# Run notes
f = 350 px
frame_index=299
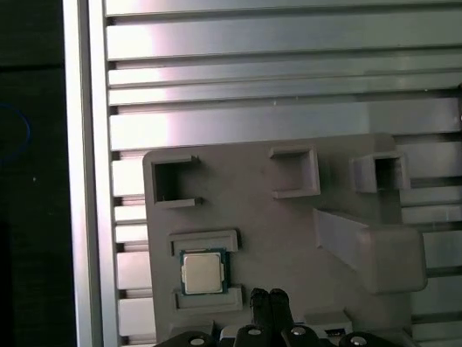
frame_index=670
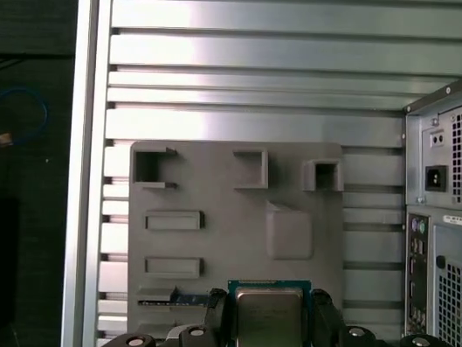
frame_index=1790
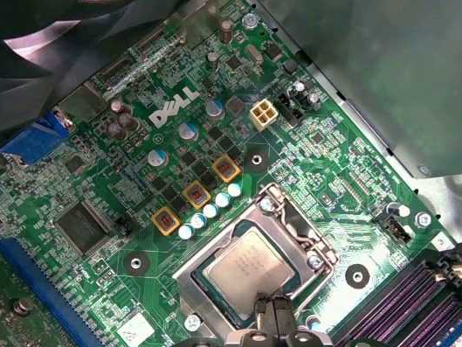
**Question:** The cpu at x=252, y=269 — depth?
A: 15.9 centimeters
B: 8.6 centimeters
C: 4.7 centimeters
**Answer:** A

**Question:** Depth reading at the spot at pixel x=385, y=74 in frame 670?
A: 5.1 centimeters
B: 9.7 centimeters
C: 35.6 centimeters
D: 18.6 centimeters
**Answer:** C

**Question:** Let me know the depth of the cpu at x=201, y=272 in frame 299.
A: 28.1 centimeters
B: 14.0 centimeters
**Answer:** A

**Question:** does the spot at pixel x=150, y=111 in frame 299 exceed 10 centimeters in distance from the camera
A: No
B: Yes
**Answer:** B

